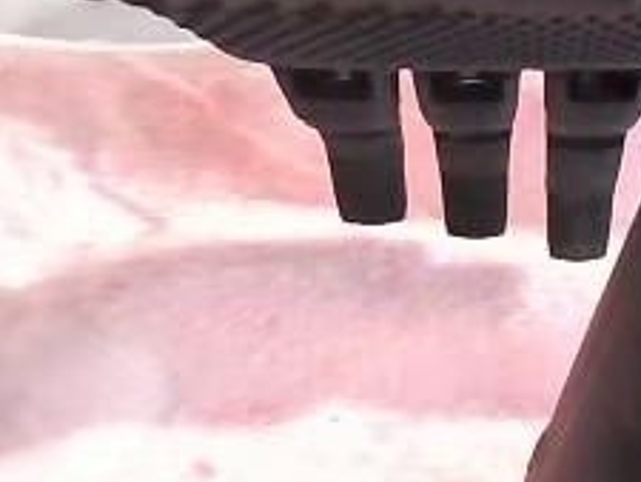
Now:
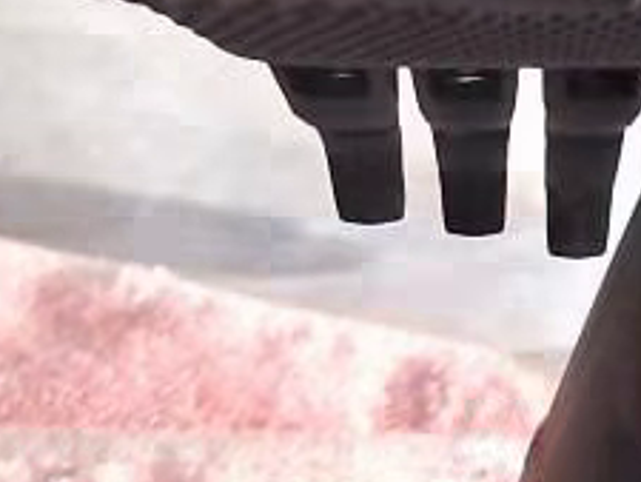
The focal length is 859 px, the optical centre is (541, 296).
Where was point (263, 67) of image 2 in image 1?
on the gripper
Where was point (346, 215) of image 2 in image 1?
on the gripper
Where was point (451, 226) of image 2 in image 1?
on the gripper
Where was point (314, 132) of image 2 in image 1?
on the gripper
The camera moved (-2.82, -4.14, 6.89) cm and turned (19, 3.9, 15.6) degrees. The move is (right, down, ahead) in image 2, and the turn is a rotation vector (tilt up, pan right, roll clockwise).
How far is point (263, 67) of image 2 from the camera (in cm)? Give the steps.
Match in image 1: it moves with the camera, so can't triangulate
Depth by eye ≈ 5.8 cm
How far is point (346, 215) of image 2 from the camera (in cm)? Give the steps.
Match in image 1: it moves with the camera, so can't triangulate
Depth by eye ≈ 6.2 cm
